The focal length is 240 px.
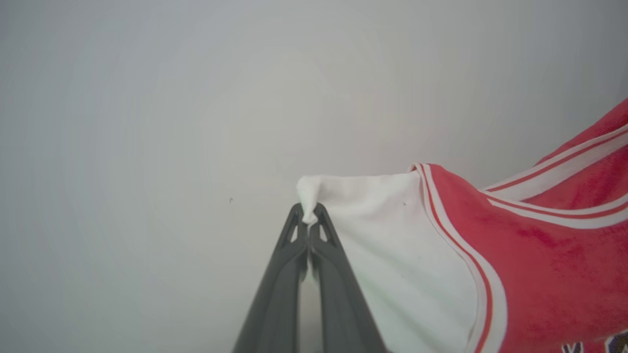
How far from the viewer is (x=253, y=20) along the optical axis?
347 millimetres

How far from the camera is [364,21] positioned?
366mm

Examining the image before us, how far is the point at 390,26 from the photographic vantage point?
37.2 centimetres

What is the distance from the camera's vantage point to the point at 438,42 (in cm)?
38.7

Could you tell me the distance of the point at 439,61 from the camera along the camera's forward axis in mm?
397

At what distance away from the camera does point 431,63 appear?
397 mm

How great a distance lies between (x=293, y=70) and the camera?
14.61 inches

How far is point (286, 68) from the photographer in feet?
1.21
